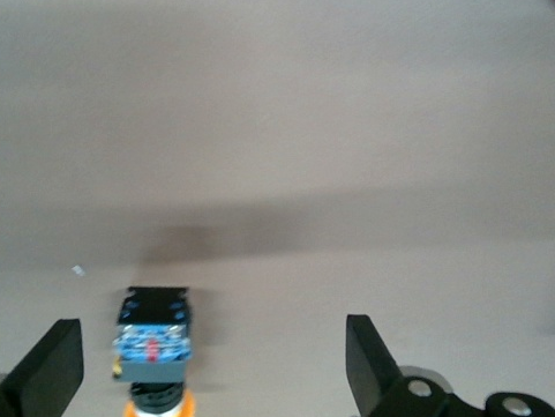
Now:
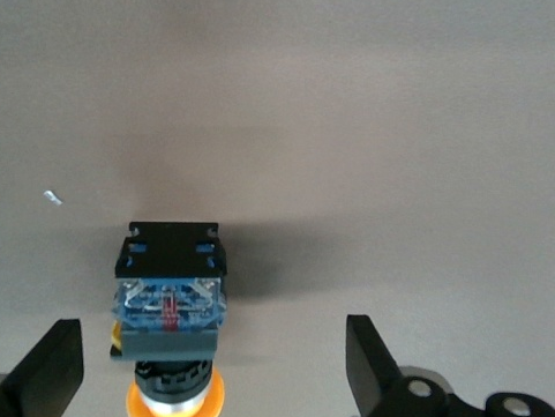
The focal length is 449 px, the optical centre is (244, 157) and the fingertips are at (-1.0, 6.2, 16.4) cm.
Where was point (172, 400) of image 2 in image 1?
[155, 411]
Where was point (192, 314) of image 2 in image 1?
[166, 349]
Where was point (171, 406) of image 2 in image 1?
[155, 415]
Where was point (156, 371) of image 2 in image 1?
[144, 390]
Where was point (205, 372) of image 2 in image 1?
[179, 392]
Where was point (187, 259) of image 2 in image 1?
[165, 312]
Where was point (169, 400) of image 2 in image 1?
[153, 411]
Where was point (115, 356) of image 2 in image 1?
[116, 378]
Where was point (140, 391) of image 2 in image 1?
[133, 405]
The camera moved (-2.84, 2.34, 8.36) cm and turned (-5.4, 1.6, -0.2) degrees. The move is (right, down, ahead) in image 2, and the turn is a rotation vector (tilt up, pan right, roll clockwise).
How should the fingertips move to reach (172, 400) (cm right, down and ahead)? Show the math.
Same point in image 1: (155, 411)
Lens distortion: small
With the camera's turn undone = (155, 411) rotated by (5.4, -1.6, 0.2) degrees = (146, 359)
Shift in y = 359 - 400 = -41 px
Pixels from centre = 359 - 157 = 202 px
Depth = (focal length * move down - pixels from centre * move ahead) / shift = (449 * 2.34 - 202 * 8.36) / (-41) = (1050.66 - 1688.72) / (-41) = -638.06 / (-41) = 15.6 cm
Right of the camera = (x - centre x) * depth / focal length = (172 - 244) * 15.6 / 449 = -2.5 cm
Down from the camera = (y - centre y) * depth / focal length = (400 - 157) * 15.6 / 449 = 8.4 cm
From the fingertips = (right, down, depth) - fingertips = (-2.5, 8.4, 15.6) - (-1.0, 6.2, 16.4) = (-1.5, 2.2, -0.8) cm
If I closed now, would that point be between the fingertips? no
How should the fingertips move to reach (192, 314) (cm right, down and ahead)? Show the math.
Same point in image 1: (166, 349)
Lens distortion: small
With the camera's turn undone = (166, 349) rotated by (5.4, -1.6, 0.2) degrees = (155, 301)
Shift in x = 155 - 192 = -37 px
Pixels from centre = 155 - 244 = -89 px
Depth = (focal length * move right - pixels from centre * move ahead) / shift = (449 * (-2.84) - (-89) * 8.36) / (-37) = (-1275.16 - (-744.04)) / (-37) = -531.12 / (-37) = 14.4 cm
Right of the camera = (x - centre x) * depth / focal length = (192 - 244) * 14.4 / 449 = -1.7 cm
Down from the camera = (y - centre y) * depth / focal length = (314 - 157) * 14.4 / 449 = 5.0 cm
From the fingertips = (right, down, depth) - fingertips = (-1.7, 5.0, 14.4) - (-1.0, 6.2, 16.4) = (-0.7, -1.2, -2.0) cm
If I closed now, would that point be between the fingertips? maybe
